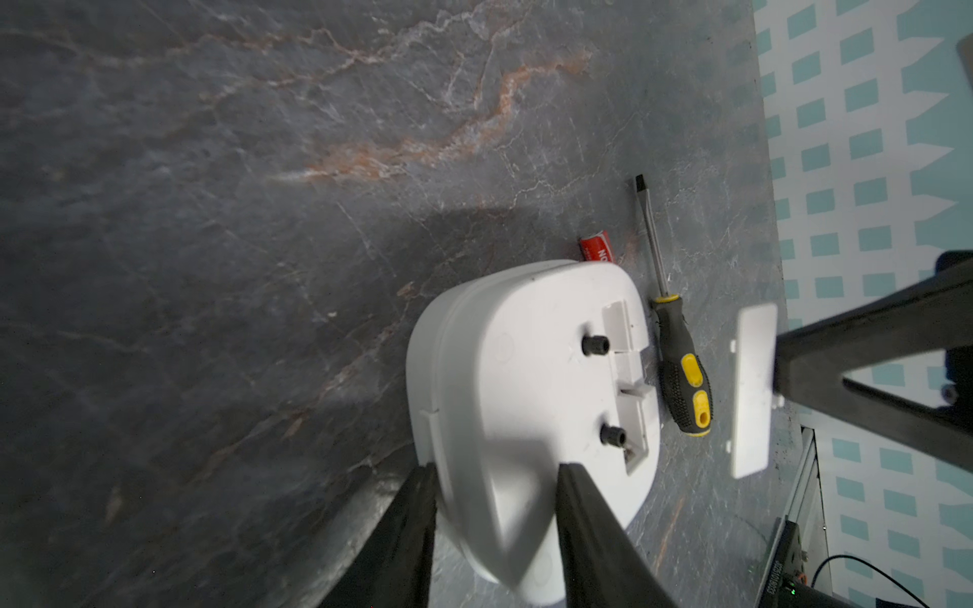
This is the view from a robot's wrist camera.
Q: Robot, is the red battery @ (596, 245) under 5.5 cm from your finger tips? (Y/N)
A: N
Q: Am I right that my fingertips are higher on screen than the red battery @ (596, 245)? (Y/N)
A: N
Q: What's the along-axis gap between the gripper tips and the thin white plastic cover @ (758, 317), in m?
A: Approx. 0.039 m
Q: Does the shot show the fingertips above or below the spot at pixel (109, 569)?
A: Above
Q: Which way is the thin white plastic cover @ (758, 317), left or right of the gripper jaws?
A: Right
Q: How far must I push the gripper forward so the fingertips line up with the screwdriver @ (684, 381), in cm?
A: Approx. 10.1 cm
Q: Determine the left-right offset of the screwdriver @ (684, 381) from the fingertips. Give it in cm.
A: 11.8 cm to the right
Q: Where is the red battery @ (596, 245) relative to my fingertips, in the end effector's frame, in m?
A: 0.052 m to the right; 0.032 m up; 0.100 m forward
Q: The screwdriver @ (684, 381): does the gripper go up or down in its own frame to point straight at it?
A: Down
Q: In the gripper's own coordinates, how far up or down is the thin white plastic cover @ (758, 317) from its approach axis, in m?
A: 0.028 m up
